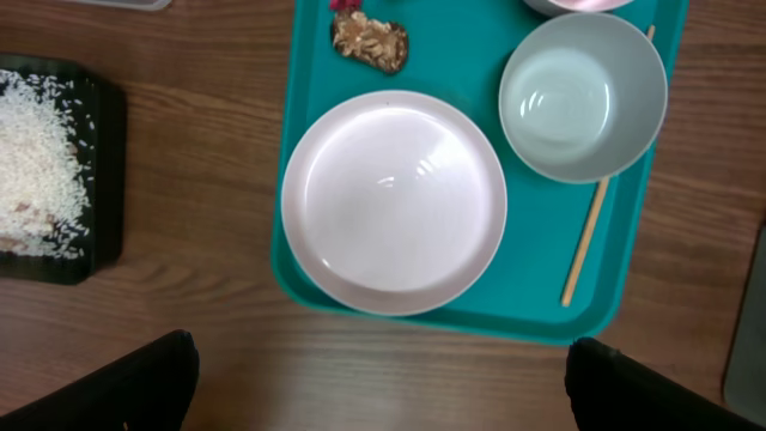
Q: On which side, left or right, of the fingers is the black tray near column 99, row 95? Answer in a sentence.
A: Relative to my fingers, the black tray near column 99, row 95 is on my left.
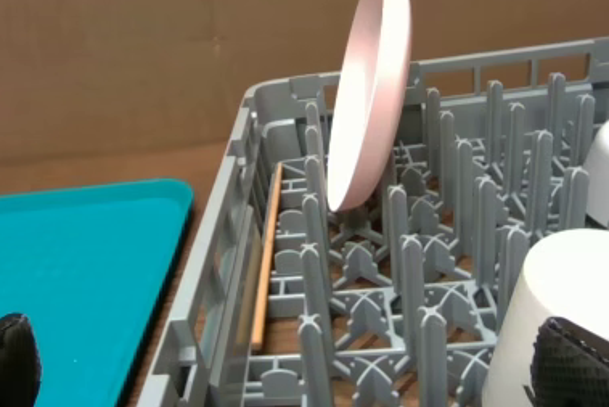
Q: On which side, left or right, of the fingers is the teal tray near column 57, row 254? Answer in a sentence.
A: Relative to my fingers, the teal tray near column 57, row 254 is on my left.
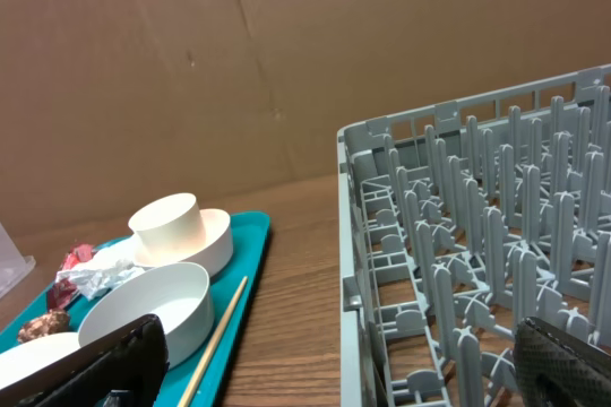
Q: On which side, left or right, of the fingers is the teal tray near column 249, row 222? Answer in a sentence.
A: Relative to my fingers, the teal tray near column 249, row 222 is on my left.
